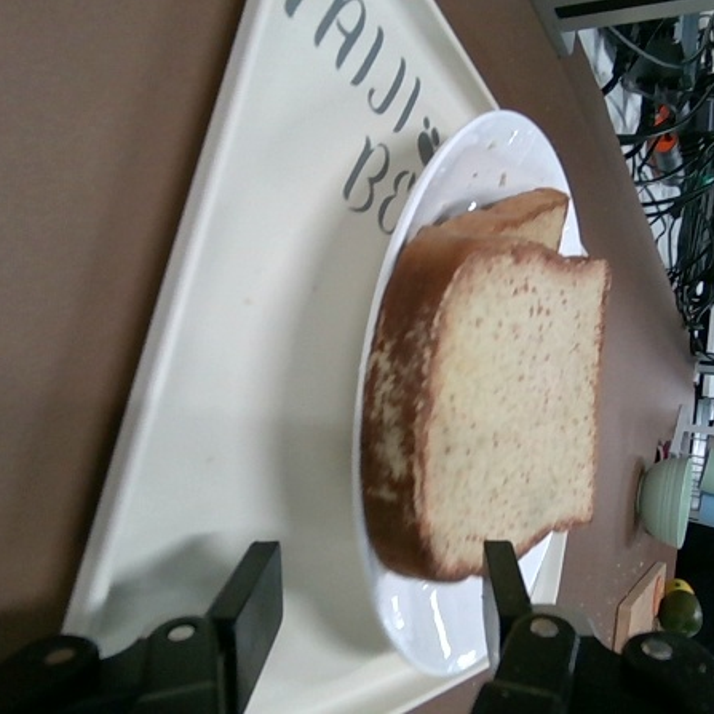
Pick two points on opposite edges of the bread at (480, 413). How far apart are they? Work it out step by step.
True size ~ 10.1 cm
Endpoints: (470, 573), (492, 235)
Size in the image = sqrt((492 - 470)**2 + (573 - 235)**2) = 339 px
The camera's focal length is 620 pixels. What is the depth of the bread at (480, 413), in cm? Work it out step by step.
Distance = focal length * true size / size in the image = 620 * 10.1 / 339 = 18.5 cm
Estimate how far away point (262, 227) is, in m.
0.178
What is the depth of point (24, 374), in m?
0.125
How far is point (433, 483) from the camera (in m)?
0.165
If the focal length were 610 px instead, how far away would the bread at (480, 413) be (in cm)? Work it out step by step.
Distance = focal length * true size / size in the image = 610 * 10.1 / 339 = 18.2 cm
